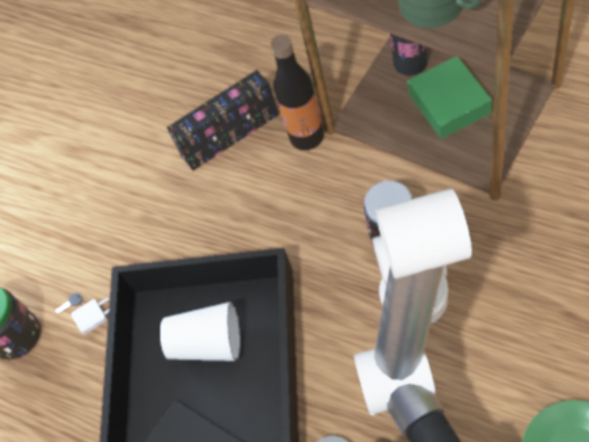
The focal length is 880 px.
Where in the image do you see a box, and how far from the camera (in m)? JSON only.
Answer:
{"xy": [450, 96], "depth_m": 1.414}

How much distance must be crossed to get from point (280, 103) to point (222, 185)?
179mm

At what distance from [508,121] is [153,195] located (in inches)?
23.41

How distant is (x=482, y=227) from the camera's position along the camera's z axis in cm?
133.8

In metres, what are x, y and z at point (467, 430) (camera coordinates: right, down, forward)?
(0.239, 0.290, 1.186)

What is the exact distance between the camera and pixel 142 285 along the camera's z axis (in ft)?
4.475

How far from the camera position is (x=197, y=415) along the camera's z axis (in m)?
1.256

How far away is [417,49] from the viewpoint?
1.442m

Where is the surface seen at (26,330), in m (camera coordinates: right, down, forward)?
(-0.397, 0.163, 1.333)

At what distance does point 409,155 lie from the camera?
1.416 meters

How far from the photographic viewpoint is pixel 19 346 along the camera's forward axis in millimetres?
1336

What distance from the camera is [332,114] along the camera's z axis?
143.9 centimetres

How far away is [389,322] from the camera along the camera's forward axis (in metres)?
0.981
